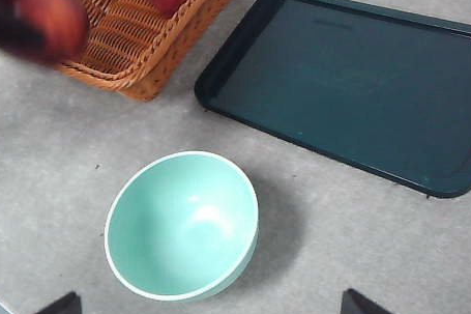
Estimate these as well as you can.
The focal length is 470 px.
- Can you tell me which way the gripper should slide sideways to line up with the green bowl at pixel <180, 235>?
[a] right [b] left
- b
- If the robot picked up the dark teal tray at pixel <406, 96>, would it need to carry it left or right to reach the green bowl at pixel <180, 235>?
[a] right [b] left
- b
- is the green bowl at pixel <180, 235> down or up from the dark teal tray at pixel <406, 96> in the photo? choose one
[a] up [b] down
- b
